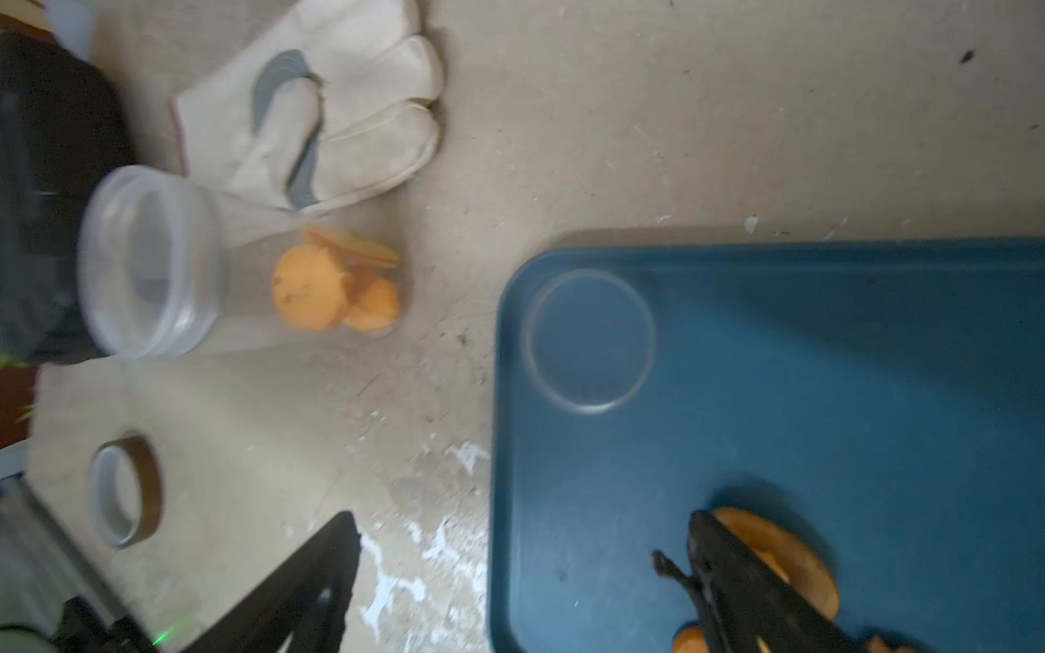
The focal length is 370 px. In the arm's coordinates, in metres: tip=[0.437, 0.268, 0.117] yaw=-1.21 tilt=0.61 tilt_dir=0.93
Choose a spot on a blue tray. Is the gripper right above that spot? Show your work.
Blue tray: at (848, 368)
Where the gripper would land: (590, 440)
Error right in the picture ≈ 0.105 m
Error up in the picture ≈ 0.037 m
Picture right, in the arm's axes = (cos(yaw), sin(yaw)) = (cos(-1.21), sin(-1.21)) = (0.353, -0.936)
Picture up, in the arm's axes = (-sin(yaw), cos(yaw)) = (0.936, 0.353)
Move = error right × picture right + error up × picture up = 0.105 × (0.353, -0.936) + 0.037 × (0.936, 0.353) = (0.072, -0.085) m
Goal = tip + move = (0.437, 0.268) + (0.072, -0.085) = (0.509, 0.183) m
Distance to move = √(0.072² + (-0.085)²) = 0.111 m
Lined up (within 0.02 m)? 0.111 ≥ 0.02, so no
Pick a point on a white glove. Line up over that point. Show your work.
White glove: at (328, 124)
Where the gripper would land: (590, 440)
Error right in the picture ≈ -0.169 m
Error up in the picture ≈ 0.178 m
Picture right, in the arm's axes = (cos(yaw), sin(yaw)) = (cos(-1.21), sin(-1.21)) = (0.353, -0.936)
Picture up, in the arm's axes = (-sin(yaw), cos(yaw)) = (0.936, 0.353)
Move = error right × picture right + error up × picture up = -0.169 × (0.353, -0.936) + 0.178 × (0.936, 0.353) = (0.107, 0.221) m
Goal = tip + move = (0.437, 0.268) + (0.107, 0.221) = (0.544, 0.489) m
Distance to move = √(0.107² + 0.221²) = 0.246 m
Lined up already (within 0.02 m)? 0.246 ≥ 0.02, so no
